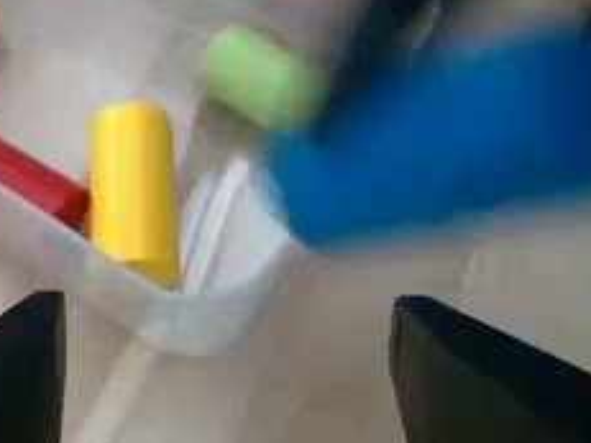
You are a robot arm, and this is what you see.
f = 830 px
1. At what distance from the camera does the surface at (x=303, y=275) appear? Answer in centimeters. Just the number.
30.2
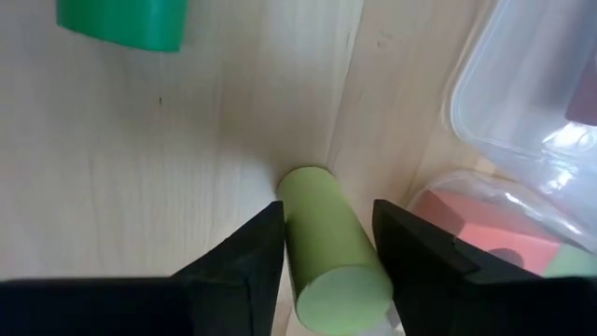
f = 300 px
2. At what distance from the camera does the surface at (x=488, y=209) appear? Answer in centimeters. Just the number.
15.1
